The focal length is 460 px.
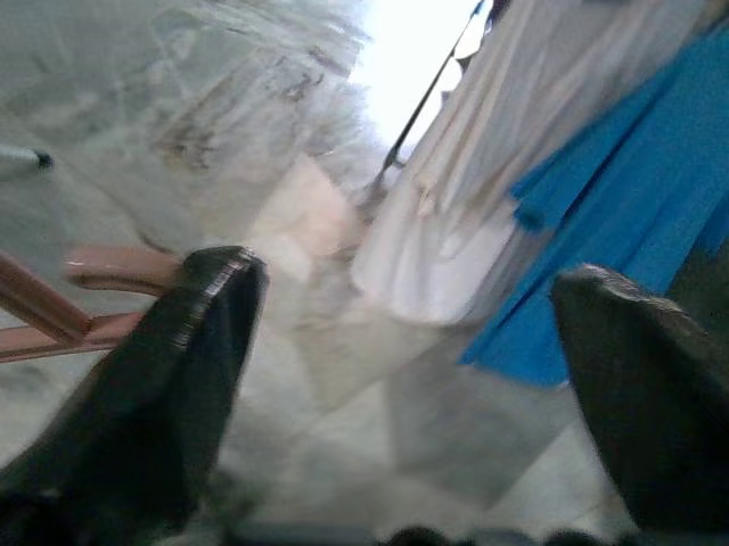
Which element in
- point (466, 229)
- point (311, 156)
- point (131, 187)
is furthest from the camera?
point (311, 156)

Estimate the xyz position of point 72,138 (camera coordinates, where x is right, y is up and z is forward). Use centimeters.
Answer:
(-65.7, 29.3, 101.8)

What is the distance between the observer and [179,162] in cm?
108.8

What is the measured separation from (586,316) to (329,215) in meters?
1.091

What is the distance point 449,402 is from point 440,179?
478mm

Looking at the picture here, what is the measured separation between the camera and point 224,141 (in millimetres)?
1188

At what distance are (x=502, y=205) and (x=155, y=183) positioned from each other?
29.65 inches

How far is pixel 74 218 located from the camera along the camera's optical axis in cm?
91.0

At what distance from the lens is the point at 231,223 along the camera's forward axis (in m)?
1.034

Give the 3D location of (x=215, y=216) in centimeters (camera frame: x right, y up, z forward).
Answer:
(-33.8, 11.8, 102.9)

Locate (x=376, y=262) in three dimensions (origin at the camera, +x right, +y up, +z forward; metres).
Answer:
(0.022, 0.013, 0.920)

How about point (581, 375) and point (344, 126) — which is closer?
point (581, 375)

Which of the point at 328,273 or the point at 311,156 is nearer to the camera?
the point at 328,273

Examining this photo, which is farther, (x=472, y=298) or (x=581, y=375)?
(x=472, y=298)

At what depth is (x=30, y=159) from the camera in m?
0.921

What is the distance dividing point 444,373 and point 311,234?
445mm

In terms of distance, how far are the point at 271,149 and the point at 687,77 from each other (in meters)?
0.944

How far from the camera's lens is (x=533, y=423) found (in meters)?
0.997

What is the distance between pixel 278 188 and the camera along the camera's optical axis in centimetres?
115.4

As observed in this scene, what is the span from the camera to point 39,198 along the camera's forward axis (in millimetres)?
910

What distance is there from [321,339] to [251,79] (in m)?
0.901

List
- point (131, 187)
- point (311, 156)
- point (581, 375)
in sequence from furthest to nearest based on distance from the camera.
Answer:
point (311, 156), point (131, 187), point (581, 375)

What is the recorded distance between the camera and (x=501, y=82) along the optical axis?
2.150ft
